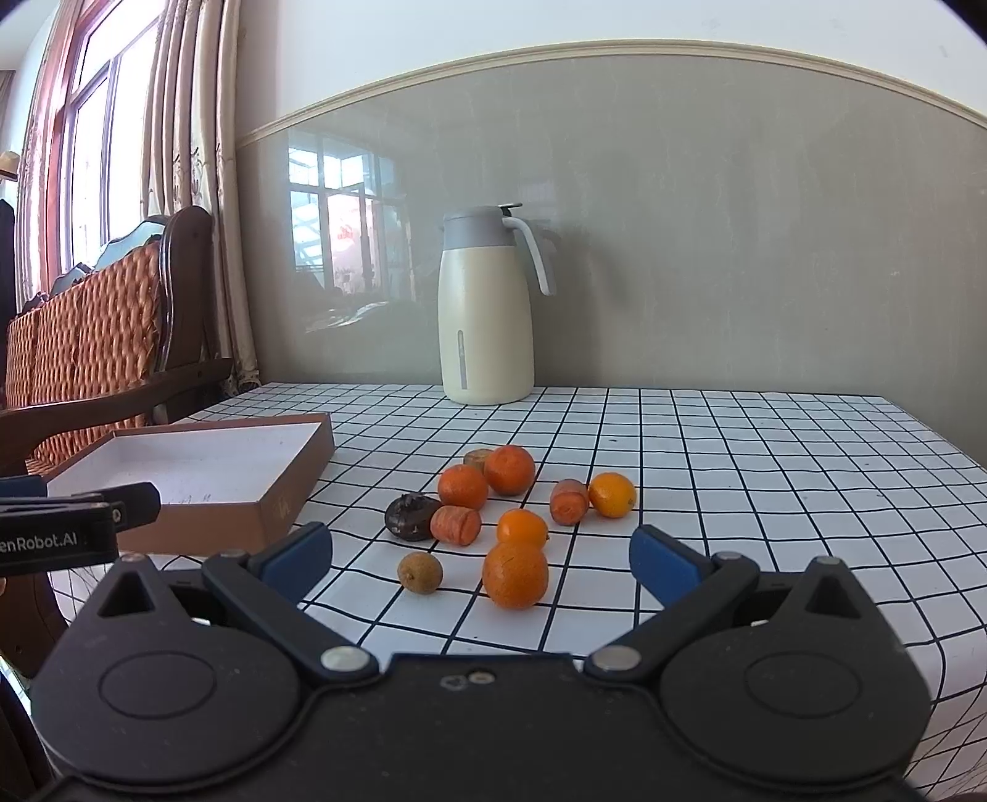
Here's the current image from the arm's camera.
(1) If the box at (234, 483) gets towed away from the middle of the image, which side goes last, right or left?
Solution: Right
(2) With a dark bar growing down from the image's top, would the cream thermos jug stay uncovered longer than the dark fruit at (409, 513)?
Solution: No
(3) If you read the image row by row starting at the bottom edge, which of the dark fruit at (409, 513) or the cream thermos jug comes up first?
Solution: The dark fruit
